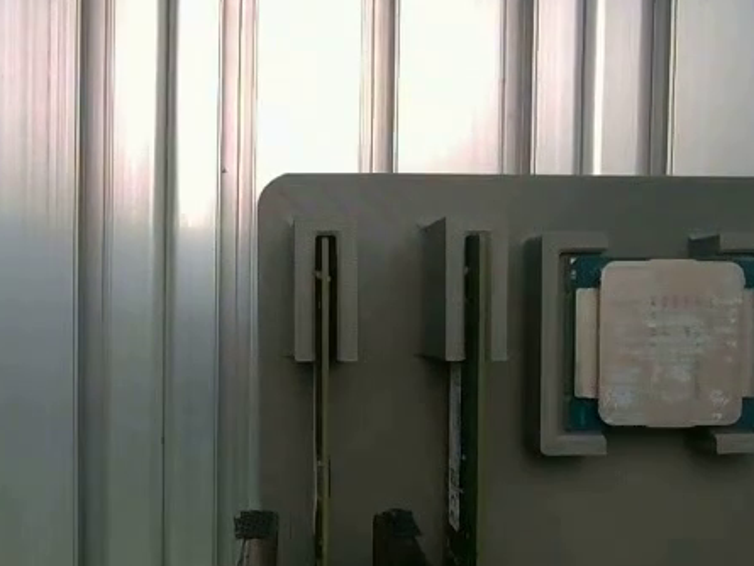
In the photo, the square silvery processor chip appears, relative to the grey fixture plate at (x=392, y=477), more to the right.
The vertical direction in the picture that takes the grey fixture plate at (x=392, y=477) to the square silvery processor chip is up.
